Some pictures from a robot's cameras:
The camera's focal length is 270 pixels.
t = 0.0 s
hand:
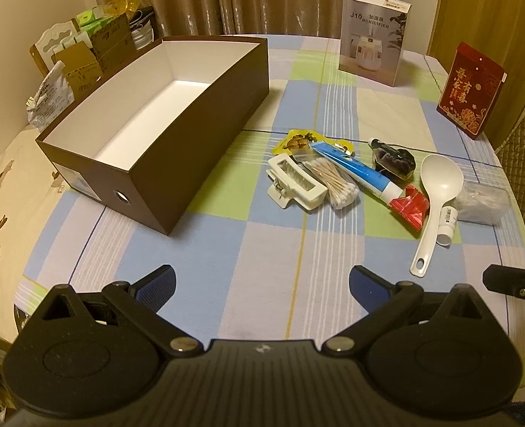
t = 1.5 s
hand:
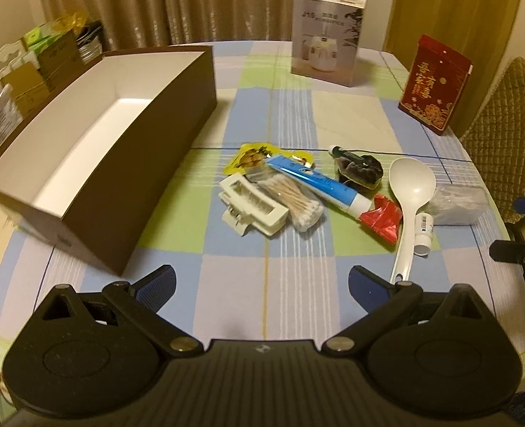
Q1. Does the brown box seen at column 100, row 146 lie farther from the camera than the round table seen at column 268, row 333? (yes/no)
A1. yes

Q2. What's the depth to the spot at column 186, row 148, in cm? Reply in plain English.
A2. The photo places the spot at column 186, row 148 at a depth of 37.8 centimetres.

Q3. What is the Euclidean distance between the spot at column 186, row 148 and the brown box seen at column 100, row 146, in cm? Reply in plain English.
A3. The vector from the spot at column 186, row 148 to the brown box seen at column 100, row 146 has a length of 17.1 centimetres.

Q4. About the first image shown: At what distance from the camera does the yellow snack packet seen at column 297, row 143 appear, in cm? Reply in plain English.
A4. As far as I can tell, the yellow snack packet seen at column 297, row 143 is 37.9 centimetres from the camera.

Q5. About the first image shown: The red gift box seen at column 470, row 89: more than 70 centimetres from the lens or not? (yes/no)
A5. no

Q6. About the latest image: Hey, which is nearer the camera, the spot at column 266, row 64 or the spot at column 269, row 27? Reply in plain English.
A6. Of the spot at column 269, row 27 and the spot at column 266, row 64, the one nearer the lens is the spot at column 266, row 64.

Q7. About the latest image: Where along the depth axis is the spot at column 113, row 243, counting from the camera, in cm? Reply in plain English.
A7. Seen from the camera, the spot at column 113, row 243 lies at a depth of 24.8 centimetres.

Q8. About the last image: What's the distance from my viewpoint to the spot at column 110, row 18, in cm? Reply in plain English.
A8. Relative to the camera, the spot at column 110, row 18 sits at a depth of 110.0 centimetres.

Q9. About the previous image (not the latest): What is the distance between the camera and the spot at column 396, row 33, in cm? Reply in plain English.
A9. The distance from the camera to the spot at column 396, row 33 is 38.5 centimetres.

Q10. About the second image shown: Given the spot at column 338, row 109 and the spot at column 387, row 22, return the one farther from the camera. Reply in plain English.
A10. Out of the spot at column 338, row 109 and the spot at column 387, row 22, the one further from the camera is the spot at column 387, row 22.

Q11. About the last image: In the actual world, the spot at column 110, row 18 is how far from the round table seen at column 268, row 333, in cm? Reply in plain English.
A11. In the real scene, the spot at column 110, row 18 and the round table seen at column 268, row 333 are separated by 182.8 centimetres, point to point.

